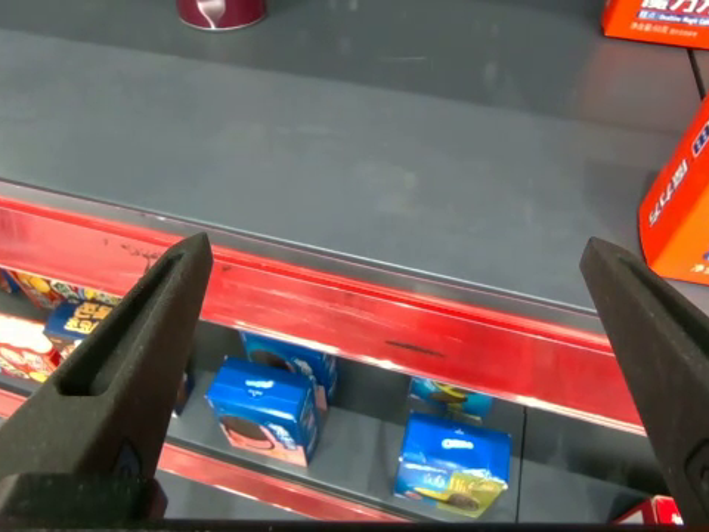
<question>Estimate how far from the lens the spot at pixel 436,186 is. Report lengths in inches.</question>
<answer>8.3 in</answer>
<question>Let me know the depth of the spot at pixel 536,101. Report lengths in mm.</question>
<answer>253 mm</answer>
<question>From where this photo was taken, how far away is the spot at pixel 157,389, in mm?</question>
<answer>89 mm</answer>
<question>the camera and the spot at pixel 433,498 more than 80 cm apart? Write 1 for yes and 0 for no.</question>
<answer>0</answer>
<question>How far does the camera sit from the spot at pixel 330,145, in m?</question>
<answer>0.229 m</answer>
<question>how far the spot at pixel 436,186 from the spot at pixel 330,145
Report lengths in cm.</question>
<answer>5.5 cm</answer>
